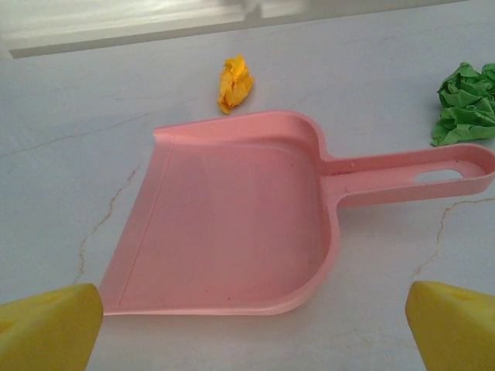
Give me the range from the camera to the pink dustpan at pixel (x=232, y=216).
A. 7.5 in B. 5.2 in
A. 7.5 in
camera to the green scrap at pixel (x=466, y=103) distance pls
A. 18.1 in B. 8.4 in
B. 8.4 in
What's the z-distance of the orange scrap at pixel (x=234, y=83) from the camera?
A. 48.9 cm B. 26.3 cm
B. 26.3 cm
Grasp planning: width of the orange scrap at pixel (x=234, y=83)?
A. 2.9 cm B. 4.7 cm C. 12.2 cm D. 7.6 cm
A. 2.9 cm
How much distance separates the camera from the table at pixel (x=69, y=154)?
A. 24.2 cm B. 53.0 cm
A. 24.2 cm
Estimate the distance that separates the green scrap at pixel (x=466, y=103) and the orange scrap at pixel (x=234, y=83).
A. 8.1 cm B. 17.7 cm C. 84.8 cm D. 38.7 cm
B. 17.7 cm
